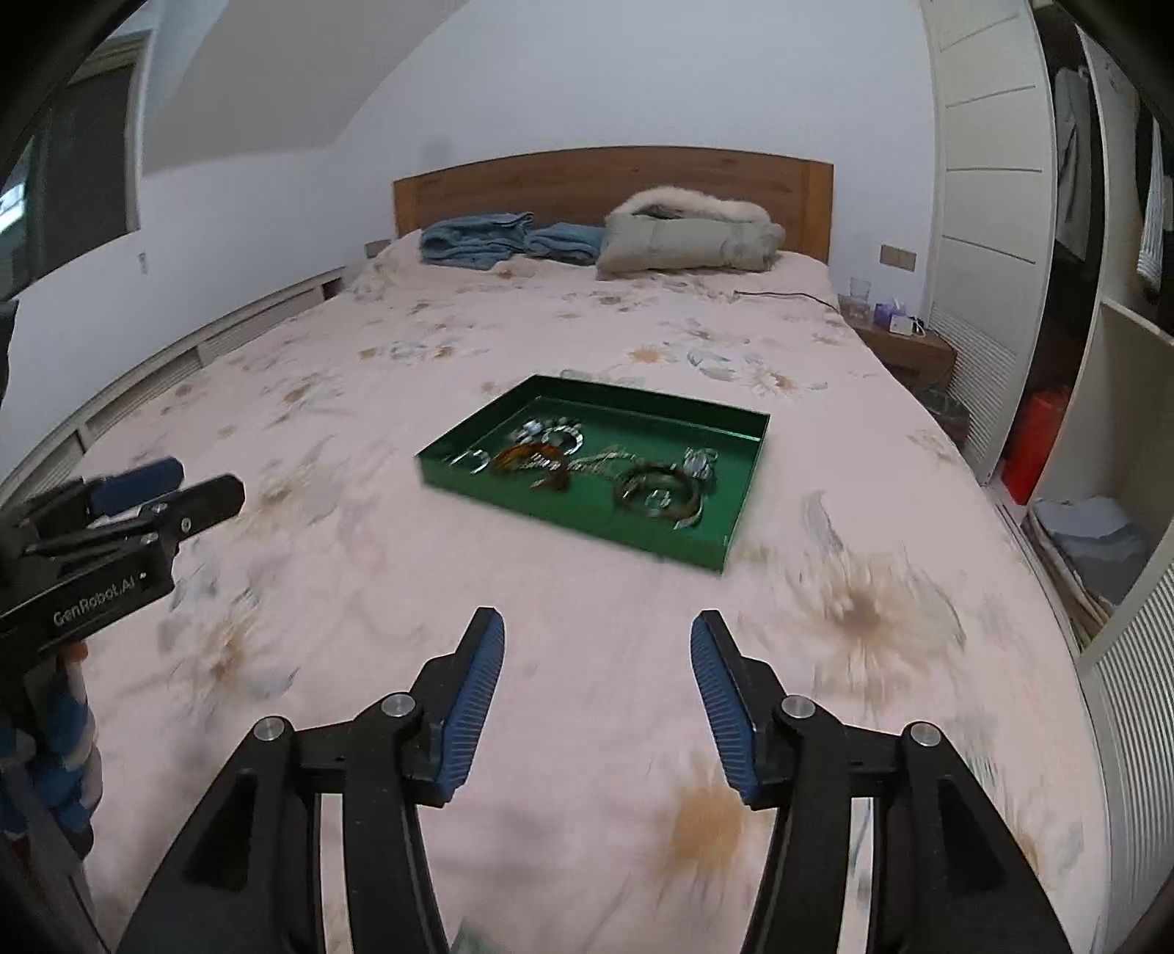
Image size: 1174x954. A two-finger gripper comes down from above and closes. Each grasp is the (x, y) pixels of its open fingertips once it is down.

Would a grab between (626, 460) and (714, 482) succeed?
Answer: No

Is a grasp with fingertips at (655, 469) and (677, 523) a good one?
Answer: Yes

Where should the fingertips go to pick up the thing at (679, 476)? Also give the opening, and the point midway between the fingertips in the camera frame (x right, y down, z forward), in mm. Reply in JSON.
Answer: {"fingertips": [[610, 483], [710, 499]], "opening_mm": 90, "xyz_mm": [56, -8, 399]}

